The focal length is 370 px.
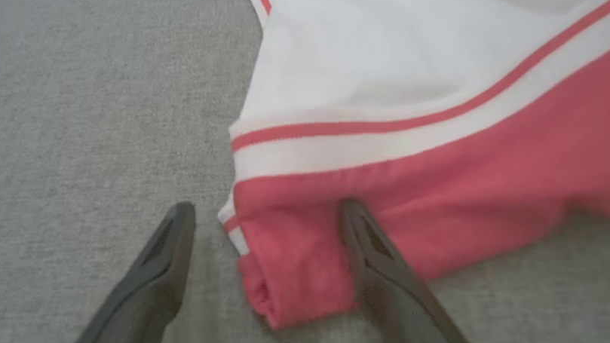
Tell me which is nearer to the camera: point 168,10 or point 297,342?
point 297,342

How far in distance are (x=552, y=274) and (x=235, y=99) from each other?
110 mm

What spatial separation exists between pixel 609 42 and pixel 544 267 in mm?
73

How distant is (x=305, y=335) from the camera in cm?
9.1

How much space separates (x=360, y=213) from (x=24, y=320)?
0.318ft

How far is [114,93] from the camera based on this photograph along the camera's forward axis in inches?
5.56

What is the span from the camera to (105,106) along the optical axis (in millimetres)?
137

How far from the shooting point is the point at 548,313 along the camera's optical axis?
94mm

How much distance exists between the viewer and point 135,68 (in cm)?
15.0

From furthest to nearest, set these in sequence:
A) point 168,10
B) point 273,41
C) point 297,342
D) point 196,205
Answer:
point 168,10
point 273,41
point 196,205
point 297,342

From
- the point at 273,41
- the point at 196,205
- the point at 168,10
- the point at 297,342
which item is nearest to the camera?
the point at 297,342

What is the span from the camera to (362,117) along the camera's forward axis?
0.364 ft

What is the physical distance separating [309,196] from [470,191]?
1.66 inches

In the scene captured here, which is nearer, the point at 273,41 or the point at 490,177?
the point at 490,177

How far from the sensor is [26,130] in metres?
0.13

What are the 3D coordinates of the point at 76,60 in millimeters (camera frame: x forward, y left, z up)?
(156, 103, 50)

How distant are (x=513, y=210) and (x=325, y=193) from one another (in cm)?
4.8

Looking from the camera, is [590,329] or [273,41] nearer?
[590,329]

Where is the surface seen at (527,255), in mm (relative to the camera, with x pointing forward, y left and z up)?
(102, -58, -22)

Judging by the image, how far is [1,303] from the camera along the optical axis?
0.10 m

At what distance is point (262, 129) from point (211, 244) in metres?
0.04

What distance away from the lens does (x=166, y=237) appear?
0.09 m

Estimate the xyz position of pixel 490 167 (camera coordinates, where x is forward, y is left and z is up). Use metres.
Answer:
(0.104, -0.049, 0.001)
